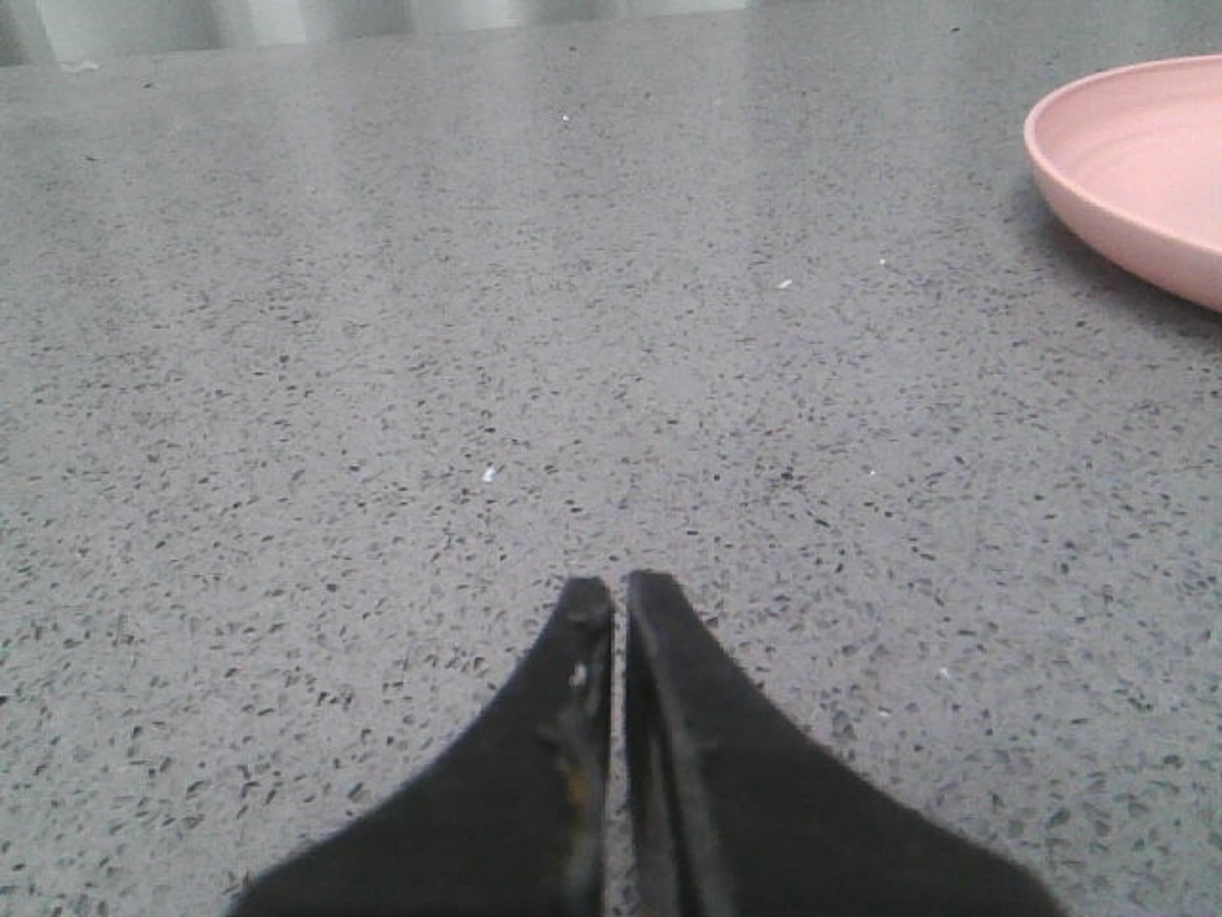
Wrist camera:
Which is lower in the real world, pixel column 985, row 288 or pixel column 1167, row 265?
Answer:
pixel column 985, row 288
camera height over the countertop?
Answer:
13.5 centimeters
